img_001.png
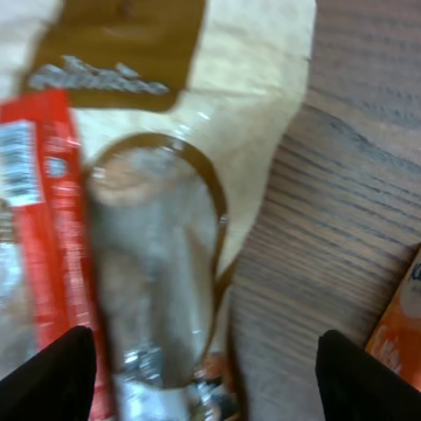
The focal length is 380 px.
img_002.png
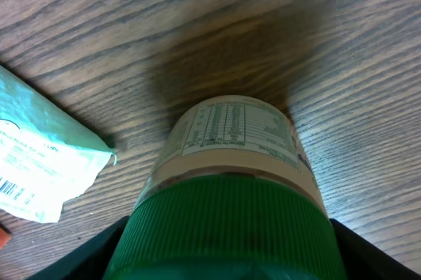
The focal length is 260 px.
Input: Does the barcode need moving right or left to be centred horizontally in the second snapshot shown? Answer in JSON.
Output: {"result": "right"}
